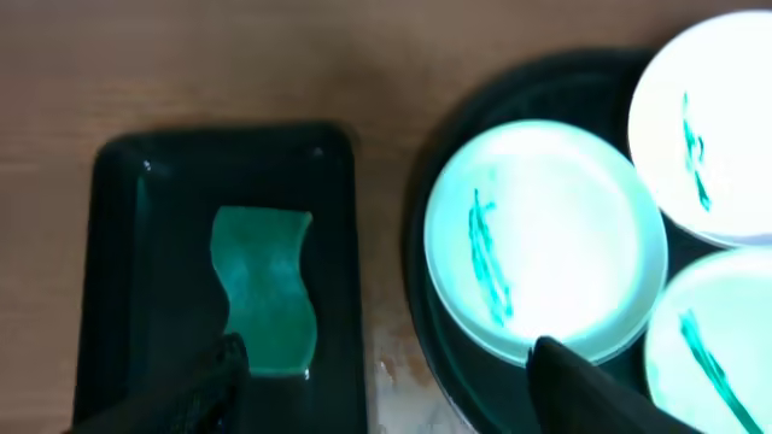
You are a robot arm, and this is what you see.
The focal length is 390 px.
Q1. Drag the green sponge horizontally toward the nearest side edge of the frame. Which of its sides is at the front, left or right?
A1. Left

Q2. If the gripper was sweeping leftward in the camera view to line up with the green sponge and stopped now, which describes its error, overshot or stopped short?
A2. Stopped short

